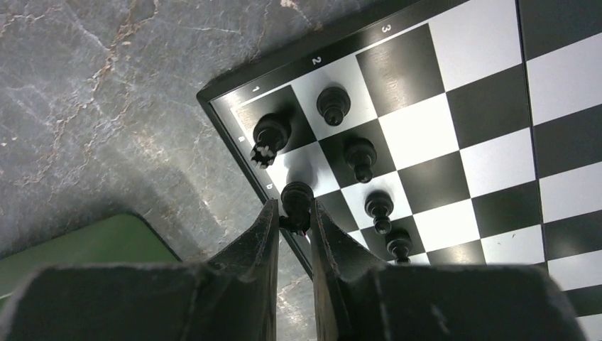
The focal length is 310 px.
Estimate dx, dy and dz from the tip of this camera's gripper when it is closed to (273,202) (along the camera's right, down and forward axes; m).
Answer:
(-0.010, -0.003, -0.012)

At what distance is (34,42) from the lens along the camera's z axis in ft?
0.525

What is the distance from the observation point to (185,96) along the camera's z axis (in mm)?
168

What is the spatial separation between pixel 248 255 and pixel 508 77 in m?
0.132

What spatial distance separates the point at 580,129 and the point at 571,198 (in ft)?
0.133

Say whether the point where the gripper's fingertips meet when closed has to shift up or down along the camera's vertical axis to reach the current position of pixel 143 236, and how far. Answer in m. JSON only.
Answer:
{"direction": "down", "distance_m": 0.028}

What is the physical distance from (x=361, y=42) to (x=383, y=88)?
0.023 meters

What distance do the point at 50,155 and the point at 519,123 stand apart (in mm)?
271

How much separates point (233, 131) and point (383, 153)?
78 mm

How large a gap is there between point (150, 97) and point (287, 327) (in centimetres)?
21.9

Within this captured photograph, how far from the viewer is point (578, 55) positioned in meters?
0.125

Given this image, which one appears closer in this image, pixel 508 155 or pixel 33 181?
pixel 508 155

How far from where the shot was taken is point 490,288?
32 millimetres

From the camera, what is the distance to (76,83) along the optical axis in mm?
170

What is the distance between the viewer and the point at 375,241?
18.7 cm

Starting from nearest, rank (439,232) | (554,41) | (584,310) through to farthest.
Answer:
(554,41) → (439,232) → (584,310)

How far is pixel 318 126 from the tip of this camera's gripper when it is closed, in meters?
0.042

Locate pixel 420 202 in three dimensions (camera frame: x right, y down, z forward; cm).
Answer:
(6.7, 1.8, 16.9)

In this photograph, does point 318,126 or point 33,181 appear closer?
point 318,126

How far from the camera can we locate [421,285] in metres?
0.033

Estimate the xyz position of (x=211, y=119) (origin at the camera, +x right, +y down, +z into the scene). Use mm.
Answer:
(-45, -26, 156)

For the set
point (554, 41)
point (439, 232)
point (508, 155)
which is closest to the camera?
point (554, 41)

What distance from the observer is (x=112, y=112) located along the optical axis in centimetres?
17.7

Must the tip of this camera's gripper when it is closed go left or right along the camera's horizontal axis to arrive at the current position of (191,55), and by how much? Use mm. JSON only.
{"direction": "left", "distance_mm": 54}

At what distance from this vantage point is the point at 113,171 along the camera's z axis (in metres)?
0.199

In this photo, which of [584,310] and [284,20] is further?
[584,310]

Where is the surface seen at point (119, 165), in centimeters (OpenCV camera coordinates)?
(-11.6, -0.4, 19.6)
